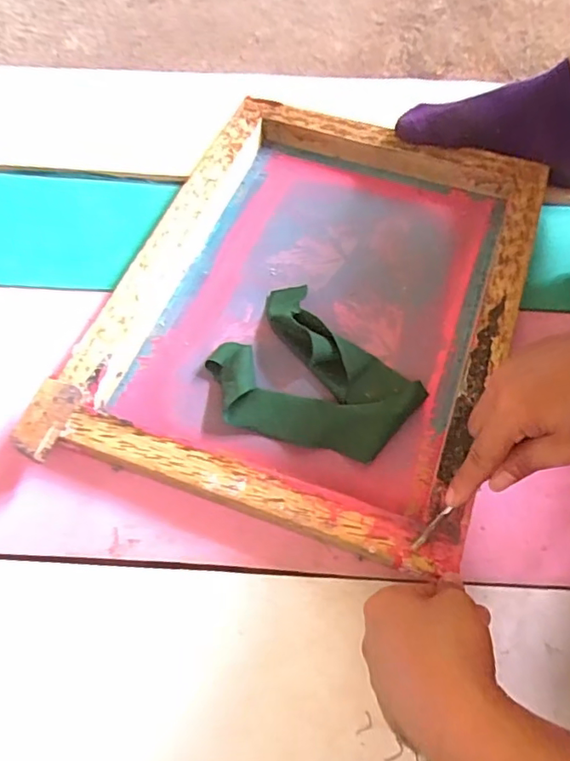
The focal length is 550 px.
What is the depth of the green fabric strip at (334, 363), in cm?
51.4
